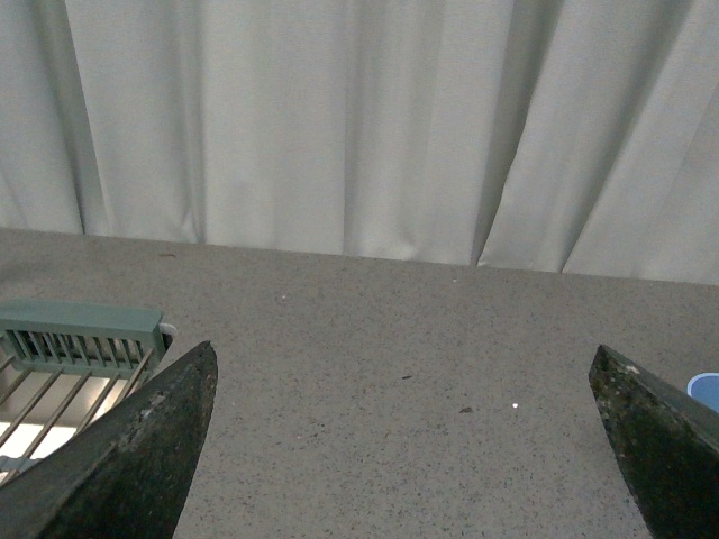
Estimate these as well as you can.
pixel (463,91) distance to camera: 52.3 centimetres
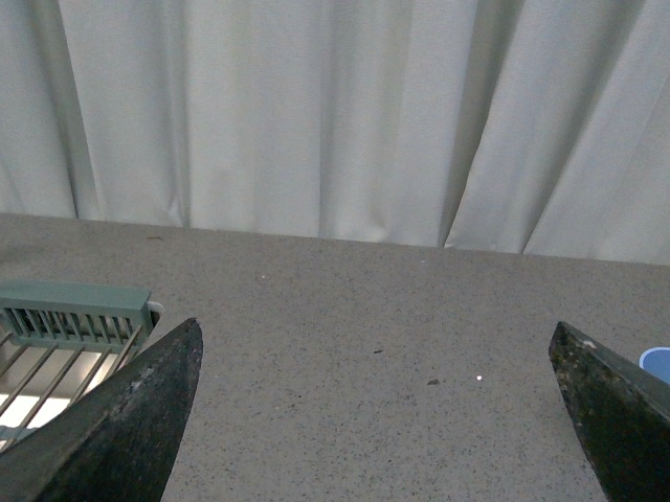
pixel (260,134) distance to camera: 57.9 centimetres
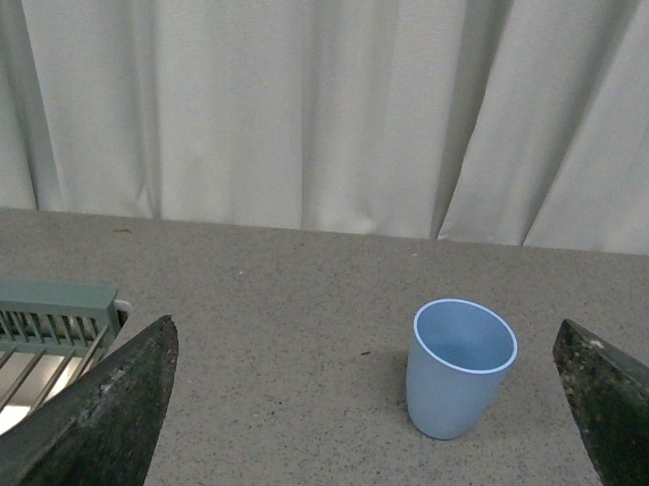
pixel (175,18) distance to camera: 52.2 centimetres
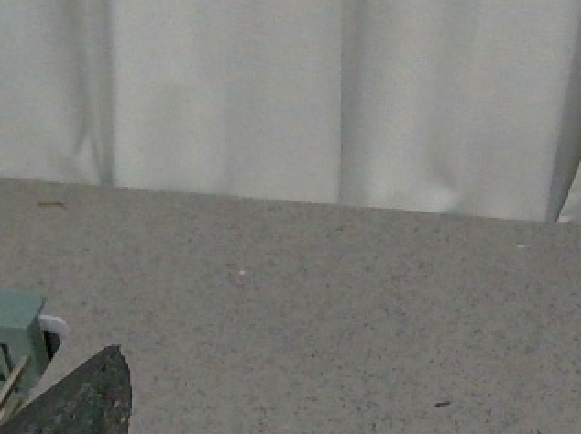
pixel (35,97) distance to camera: 66.2 centimetres
